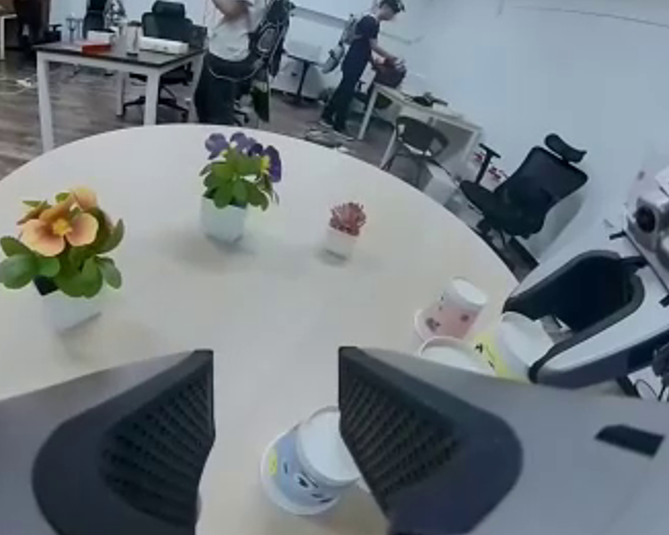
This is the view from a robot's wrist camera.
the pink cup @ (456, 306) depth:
38 cm.
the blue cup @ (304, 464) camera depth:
18 cm.
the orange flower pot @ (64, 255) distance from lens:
18 cm.
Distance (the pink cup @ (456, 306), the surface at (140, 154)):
62 cm.
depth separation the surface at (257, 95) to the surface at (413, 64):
247 cm.
